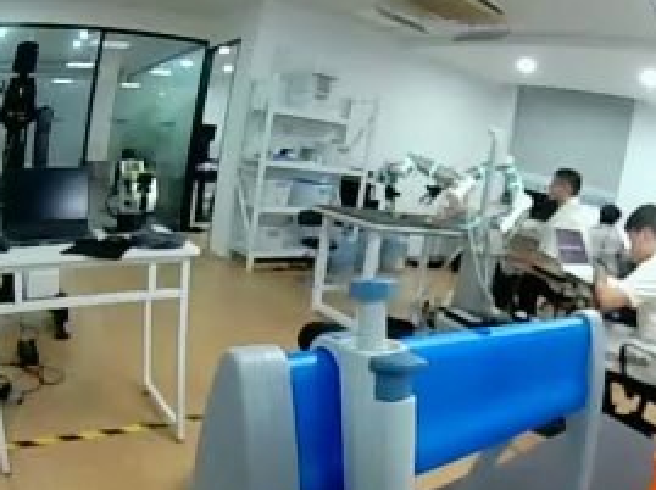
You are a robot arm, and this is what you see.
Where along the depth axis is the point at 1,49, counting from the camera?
4.34 metres, roughly.
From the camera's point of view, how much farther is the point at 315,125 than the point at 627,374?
Looks like 2.89 metres.
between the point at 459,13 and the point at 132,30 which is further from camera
The point at 132,30, I'd say.
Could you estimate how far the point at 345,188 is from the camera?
About 5.34 metres from the camera.
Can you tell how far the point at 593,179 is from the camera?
Around 5.38 metres.
